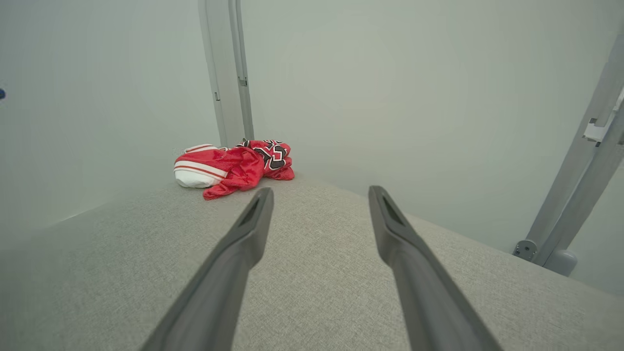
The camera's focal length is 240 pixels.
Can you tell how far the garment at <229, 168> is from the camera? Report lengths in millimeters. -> 436
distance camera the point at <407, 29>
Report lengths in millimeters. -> 523
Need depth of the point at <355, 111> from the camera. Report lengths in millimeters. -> 677
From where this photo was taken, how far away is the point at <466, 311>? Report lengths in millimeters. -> 56
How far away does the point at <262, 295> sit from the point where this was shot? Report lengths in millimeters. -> 232
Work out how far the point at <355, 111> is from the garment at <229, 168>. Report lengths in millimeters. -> 399
